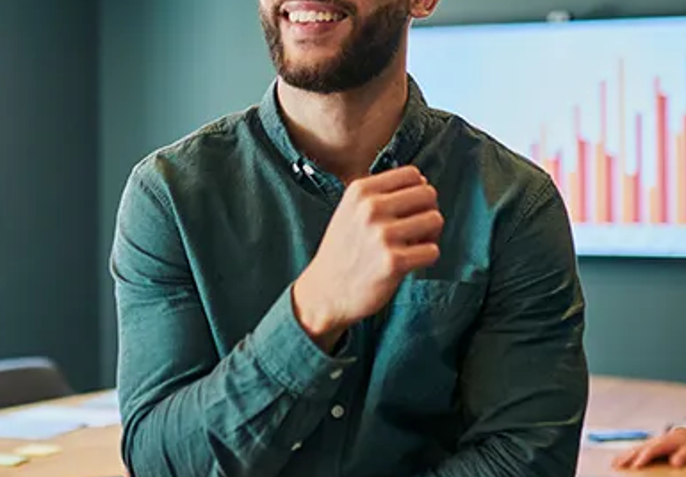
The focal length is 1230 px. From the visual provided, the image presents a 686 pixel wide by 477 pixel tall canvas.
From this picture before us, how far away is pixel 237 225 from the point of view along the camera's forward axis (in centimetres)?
136

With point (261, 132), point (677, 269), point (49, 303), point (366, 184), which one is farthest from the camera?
point (49, 303)

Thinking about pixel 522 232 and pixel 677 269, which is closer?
pixel 522 232

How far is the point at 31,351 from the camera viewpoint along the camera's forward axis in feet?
19.6

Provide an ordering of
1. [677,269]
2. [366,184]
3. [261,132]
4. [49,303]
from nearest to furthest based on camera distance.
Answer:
[366,184] < [261,132] < [677,269] < [49,303]

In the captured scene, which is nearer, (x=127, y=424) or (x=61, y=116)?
(x=127, y=424)

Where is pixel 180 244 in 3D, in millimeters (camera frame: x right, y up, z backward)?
(-174, -6, -1339)

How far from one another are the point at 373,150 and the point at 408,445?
340 mm

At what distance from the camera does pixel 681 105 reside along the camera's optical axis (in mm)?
4955

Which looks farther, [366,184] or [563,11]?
[563,11]

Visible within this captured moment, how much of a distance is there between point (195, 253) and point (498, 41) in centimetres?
413

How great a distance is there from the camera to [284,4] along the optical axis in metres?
1.34

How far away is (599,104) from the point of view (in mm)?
5107

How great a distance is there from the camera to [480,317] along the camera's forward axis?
53.4 inches

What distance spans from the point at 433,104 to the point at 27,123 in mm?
1948

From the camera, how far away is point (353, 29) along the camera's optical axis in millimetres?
1327

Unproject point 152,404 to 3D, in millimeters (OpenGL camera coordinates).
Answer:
(-197, -172, -1302)

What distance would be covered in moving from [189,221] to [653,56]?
13.1 ft

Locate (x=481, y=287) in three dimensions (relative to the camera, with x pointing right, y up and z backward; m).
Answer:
(0.15, -0.05, -1.33)

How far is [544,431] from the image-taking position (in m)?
1.31

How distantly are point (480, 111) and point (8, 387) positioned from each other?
2334 mm

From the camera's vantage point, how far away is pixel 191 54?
609cm

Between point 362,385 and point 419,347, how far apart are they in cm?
8
